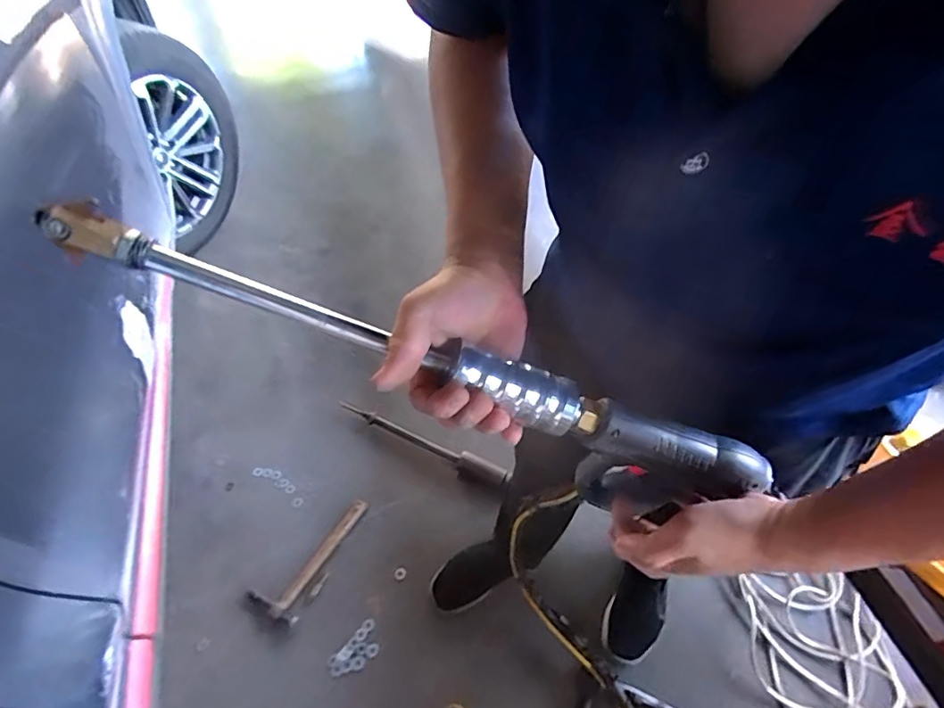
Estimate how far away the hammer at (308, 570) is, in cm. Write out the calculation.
Opposite edges: (249, 601), (367, 504)
Real size across the view ≈ 36.0 cm
Apparent size = √((367 - 249)² + (601 - 504)²) = 153 px
Focal length ≈ 520 px
Distance from the camera = focal length · real size / apparent size = 520 · 36.0 / 153 = 122.4 cm
